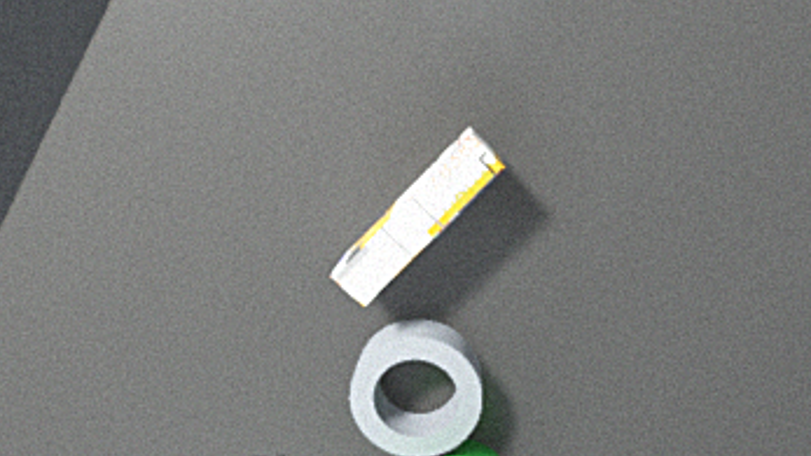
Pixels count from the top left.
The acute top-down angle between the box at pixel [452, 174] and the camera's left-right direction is 46°.
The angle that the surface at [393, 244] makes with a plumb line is 90°.
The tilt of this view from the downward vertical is 13°.
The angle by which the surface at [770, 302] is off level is 0°.
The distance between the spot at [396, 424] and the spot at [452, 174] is 102 mm.
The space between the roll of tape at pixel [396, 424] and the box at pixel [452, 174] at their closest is 17 mm.
